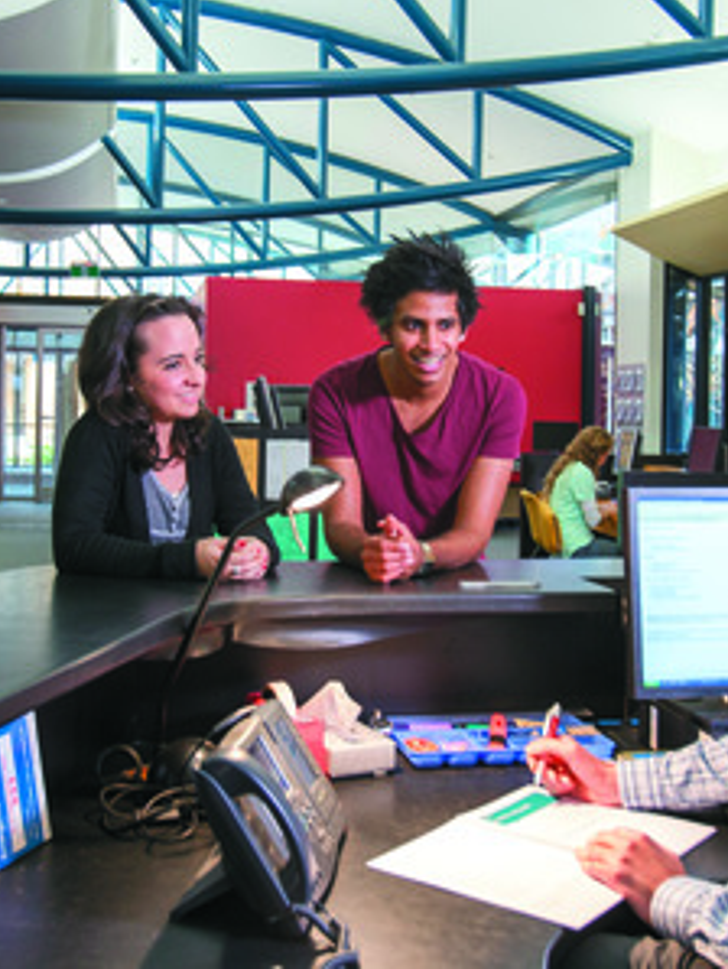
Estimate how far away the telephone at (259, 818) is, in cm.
116.1
